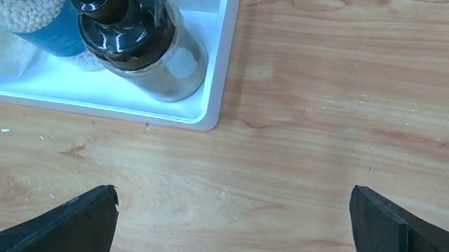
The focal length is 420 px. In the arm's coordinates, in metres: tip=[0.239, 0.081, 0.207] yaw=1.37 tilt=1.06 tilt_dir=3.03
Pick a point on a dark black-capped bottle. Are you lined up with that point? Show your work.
Dark black-capped bottle: pixel (136, 19)
Where the gripper would land if lowered straight down: (276, 209)
Gap right in the picture ≈ -0.072 m
Gap up in the picture ≈ 0.108 m
Picture right, in the arm's axes = (cos(yaw), sin(yaw)) = (cos(1.37), sin(1.37)) = (0.199, 0.980)
Picture up, in the arm's axes = (-sin(yaw), cos(yaw)) = (-0.980, 0.199)
Move = gap right · picture right + gap up · picture up = -0.072 · (0.199, 0.980) + 0.108 · (-0.980, 0.199) = (-0.120, -0.049) m
Goal = tip + move = (0.239, 0.081) + (-0.120, -0.049) = (0.119, 0.032) m
Distance to move = √((-0.120)² + (-0.049)²) = 0.130 m
Lined up (within 0.02 m)? 0.130 ≥ 0.02, so no
